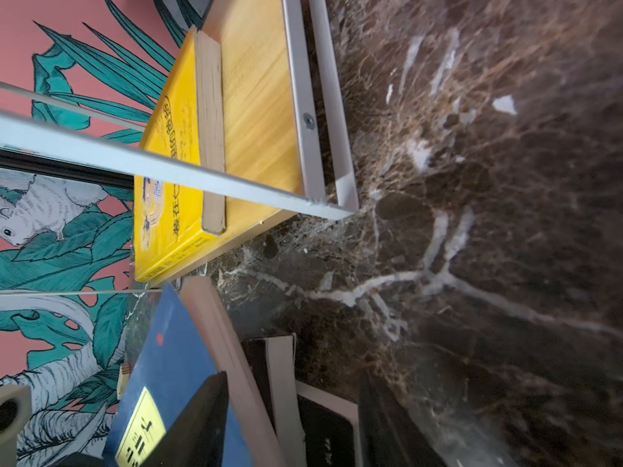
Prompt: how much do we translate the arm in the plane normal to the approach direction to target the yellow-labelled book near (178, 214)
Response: left: 8.7cm, up: 0.5cm

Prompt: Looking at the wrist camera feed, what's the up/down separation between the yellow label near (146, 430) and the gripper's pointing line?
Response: down: 9.5cm

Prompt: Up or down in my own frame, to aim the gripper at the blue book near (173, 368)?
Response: down

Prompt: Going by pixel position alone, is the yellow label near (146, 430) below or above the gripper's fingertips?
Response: below

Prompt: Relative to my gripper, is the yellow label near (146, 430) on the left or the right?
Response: left

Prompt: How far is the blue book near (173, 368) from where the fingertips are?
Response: 8.8cm

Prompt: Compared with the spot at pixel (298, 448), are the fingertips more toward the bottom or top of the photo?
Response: top

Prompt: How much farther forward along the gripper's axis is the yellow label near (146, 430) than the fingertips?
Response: 3.8cm

